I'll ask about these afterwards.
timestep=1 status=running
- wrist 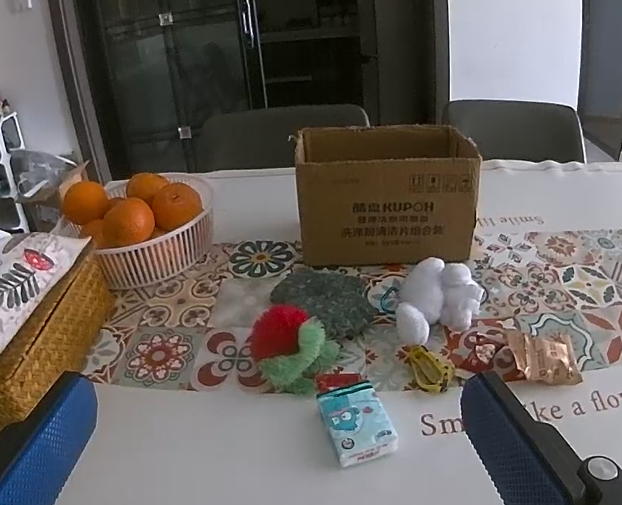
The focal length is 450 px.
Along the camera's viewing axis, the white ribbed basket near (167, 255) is 588mm out.
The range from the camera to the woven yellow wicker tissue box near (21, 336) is 378mm.
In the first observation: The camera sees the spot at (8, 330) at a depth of 355mm.
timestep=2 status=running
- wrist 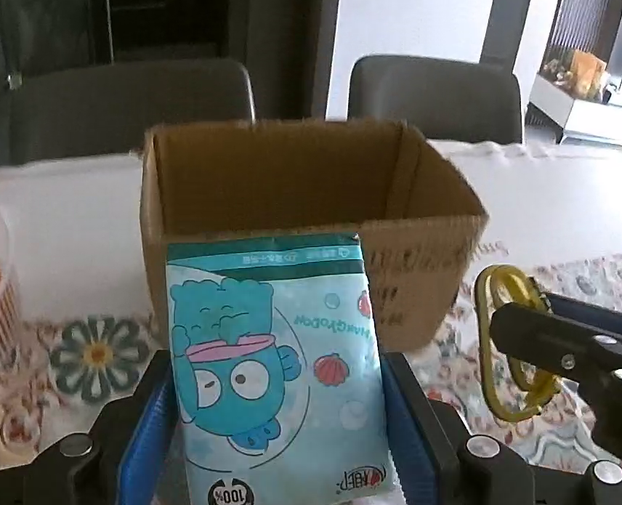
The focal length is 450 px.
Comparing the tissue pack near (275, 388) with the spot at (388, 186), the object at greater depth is the spot at (388, 186).
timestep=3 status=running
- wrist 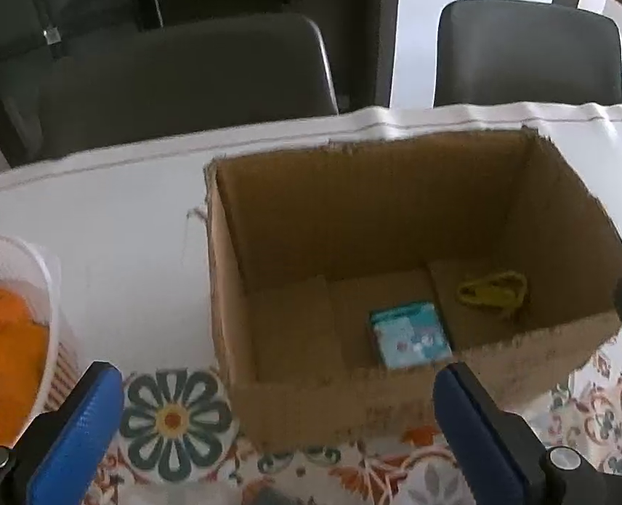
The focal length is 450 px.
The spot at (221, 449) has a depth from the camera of 306mm.
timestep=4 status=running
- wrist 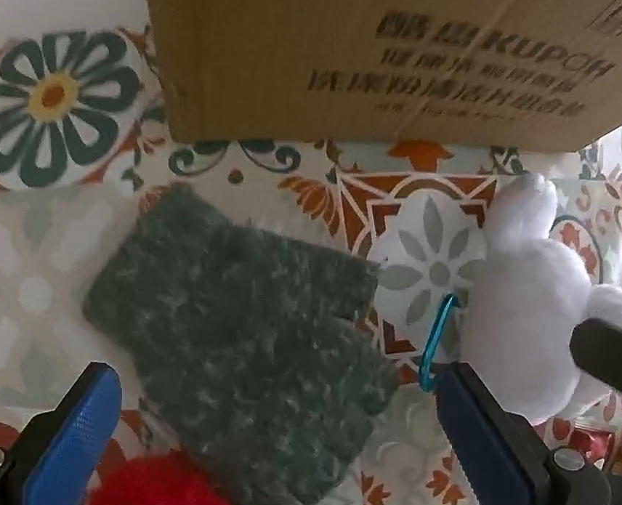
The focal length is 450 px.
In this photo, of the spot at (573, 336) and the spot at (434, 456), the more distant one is the spot at (434, 456).
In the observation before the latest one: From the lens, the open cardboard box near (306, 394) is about 188mm away.
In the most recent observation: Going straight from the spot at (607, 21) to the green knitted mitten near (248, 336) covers 170mm.
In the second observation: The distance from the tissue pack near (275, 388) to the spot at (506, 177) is 660mm.
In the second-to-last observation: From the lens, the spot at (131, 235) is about 429mm away.
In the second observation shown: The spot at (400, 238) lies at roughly 284mm from the camera.
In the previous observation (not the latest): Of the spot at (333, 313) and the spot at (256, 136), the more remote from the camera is the spot at (256, 136).
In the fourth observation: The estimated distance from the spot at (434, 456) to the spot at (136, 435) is 135mm.
